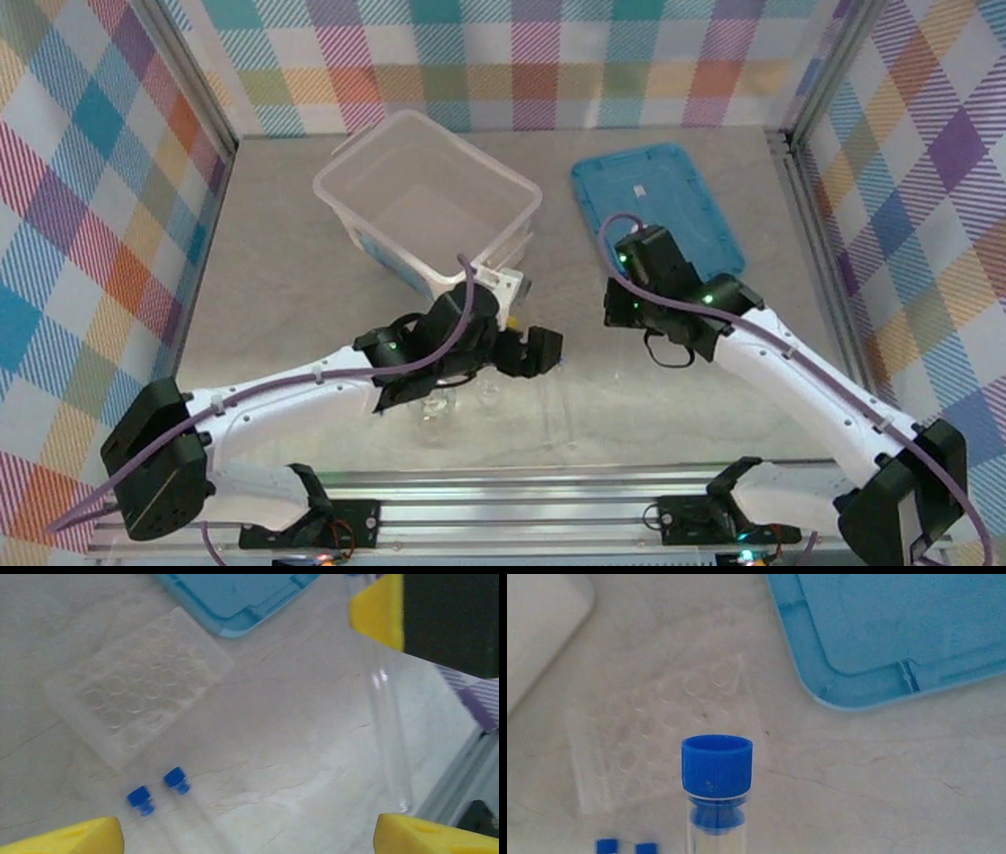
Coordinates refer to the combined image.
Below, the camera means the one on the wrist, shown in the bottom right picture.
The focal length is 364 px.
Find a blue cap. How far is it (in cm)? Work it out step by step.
Location: (716, 764)
Edge pixels: (682, 767), (752, 767)
Size in the image = 752 - 682 = 70 px
Physical size: about 1.5 cm
Depth = focal length * physical size / size in the image = 364 * 1.5 / 70 = 7.8 cm
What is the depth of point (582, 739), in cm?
28.9
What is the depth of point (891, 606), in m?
0.246
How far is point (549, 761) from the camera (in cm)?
29.3
